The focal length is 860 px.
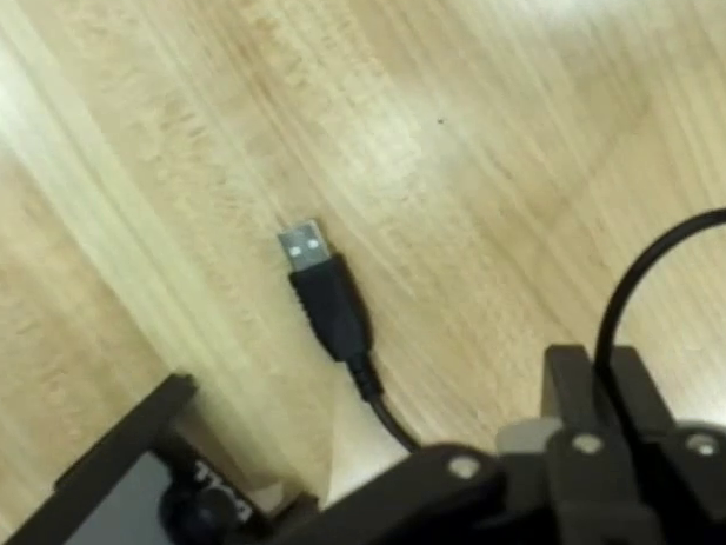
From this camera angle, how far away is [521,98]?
9.41 inches

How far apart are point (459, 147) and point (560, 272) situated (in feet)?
0.153

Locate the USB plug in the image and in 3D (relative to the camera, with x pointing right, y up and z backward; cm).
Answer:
(328, 299), at (-1.0, -0.8, -25.2)

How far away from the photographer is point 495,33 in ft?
0.774

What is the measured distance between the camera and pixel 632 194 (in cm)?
24.1

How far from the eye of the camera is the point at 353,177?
0.251 m

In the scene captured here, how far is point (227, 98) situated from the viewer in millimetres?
251

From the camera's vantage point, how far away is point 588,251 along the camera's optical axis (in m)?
0.246

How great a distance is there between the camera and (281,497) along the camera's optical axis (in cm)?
27.8

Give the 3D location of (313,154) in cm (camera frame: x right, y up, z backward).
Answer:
(-1.4, 3.4, -25.1)

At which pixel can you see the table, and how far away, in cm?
(453, 42), 23.8 cm

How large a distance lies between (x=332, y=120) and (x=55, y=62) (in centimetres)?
8.0

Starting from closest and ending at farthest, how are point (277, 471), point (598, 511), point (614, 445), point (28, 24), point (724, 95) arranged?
point (598, 511), point (614, 445), point (724, 95), point (28, 24), point (277, 471)

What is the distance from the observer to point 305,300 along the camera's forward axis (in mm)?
253

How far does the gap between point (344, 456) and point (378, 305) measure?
0.051 meters

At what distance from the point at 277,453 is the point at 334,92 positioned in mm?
114

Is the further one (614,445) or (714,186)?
(714,186)

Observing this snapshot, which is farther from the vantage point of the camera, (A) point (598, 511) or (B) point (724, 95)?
(B) point (724, 95)

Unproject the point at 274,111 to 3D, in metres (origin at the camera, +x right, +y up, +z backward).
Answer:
(-0.024, 0.045, -0.250)
